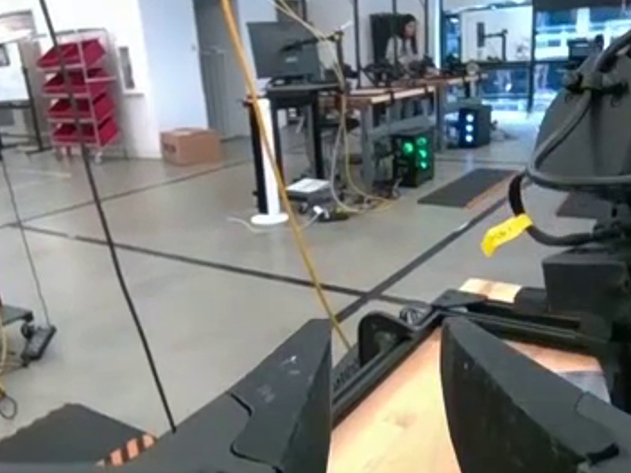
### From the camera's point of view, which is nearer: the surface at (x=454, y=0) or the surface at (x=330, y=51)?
The surface at (x=330, y=51) is in front.

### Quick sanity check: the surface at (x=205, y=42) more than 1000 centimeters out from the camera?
no

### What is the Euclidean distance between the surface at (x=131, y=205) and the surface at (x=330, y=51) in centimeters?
Around 232 centimeters, point to point.

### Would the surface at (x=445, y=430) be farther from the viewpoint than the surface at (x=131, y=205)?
no

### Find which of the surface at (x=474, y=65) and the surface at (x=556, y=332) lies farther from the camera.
The surface at (x=474, y=65).

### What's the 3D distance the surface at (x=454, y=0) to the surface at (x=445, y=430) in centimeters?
roughly 650 centimeters

